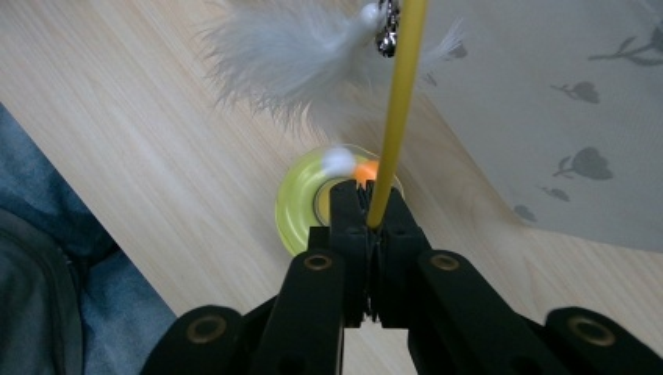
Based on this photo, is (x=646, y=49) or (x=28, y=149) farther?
(x=28, y=149)

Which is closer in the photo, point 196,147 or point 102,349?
point 196,147

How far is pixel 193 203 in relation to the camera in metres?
0.279

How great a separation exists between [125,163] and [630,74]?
1.043 feet

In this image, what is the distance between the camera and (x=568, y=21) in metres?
0.130

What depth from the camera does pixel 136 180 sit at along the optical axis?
0.277 m

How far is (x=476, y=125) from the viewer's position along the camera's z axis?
0.788ft

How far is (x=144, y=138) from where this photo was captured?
27.7cm

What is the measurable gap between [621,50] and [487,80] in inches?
3.01

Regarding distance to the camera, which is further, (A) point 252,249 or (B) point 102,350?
(B) point 102,350

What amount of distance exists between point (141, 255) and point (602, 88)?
0.315 metres

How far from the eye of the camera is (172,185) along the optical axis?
0.912ft

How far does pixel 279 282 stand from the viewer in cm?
28.1

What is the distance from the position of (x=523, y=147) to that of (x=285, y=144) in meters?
0.172

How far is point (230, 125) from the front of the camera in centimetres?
27.9

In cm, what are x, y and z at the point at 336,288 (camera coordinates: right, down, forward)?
(0.1, 2.0, 6.6)

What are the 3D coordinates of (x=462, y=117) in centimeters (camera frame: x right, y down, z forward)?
(9.7, -5.1, 25.1)

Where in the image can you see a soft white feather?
(293,47)
